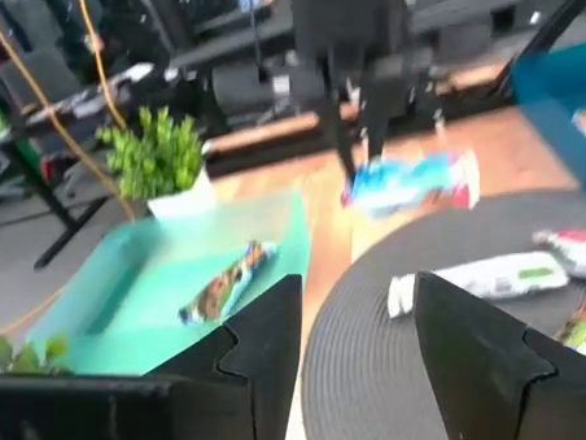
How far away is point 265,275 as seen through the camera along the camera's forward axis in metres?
0.46

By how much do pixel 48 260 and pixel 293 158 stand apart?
2650mm

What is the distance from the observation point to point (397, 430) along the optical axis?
283mm

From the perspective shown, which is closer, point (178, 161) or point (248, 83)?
point (248, 83)

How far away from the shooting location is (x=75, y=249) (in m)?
2.76

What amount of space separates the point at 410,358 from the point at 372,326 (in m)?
0.05

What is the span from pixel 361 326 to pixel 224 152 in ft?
1.62

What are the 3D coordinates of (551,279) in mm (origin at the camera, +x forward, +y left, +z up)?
(312, -197, -46)

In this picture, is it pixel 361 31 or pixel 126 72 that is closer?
pixel 361 31

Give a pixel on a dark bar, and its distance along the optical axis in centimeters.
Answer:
(219,282), 43.3 centimeters

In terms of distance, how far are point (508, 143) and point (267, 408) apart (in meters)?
0.53

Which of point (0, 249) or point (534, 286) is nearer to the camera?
point (534, 286)

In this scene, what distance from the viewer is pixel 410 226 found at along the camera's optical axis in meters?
0.45

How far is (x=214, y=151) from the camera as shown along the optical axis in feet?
2.60

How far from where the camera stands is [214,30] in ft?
3.34

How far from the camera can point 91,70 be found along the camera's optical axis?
352.8cm

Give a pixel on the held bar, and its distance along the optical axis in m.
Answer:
(407,183), 0.260 m

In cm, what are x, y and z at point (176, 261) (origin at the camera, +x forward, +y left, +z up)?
(54.9, 15.0, -5.4)

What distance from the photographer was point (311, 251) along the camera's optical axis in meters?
0.48
